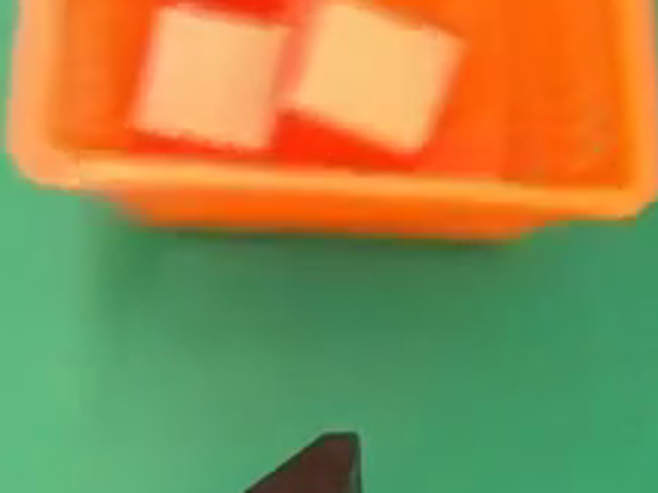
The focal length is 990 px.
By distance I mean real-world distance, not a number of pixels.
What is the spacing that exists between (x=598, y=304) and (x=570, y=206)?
0.062 meters

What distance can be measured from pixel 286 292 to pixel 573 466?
0.246 ft

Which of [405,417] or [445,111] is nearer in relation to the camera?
[405,417]

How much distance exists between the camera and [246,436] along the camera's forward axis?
0.691 feet

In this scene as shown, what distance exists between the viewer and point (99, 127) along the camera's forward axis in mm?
197

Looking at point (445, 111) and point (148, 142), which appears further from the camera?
point (445, 111)

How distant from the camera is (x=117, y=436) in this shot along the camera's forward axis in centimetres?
20.8

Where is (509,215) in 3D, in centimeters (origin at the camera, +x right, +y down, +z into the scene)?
(3.5, -0.6, 19.0)

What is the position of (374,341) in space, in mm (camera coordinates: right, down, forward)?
(11, 21, 220)

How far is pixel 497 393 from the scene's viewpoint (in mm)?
219

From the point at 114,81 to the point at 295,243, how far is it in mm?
51

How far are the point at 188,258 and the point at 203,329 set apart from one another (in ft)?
0.053

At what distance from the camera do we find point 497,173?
0.767 feet

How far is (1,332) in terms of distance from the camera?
0.700ft

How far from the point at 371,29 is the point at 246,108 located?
0.105 feet

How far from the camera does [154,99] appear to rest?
21.7cm

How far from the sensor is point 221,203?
0.192m

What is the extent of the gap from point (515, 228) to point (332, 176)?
5.1 centimetres

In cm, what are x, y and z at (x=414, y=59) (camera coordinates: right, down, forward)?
(1.8, -3.8, 20.9)

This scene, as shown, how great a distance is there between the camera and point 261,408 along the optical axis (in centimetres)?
21.3
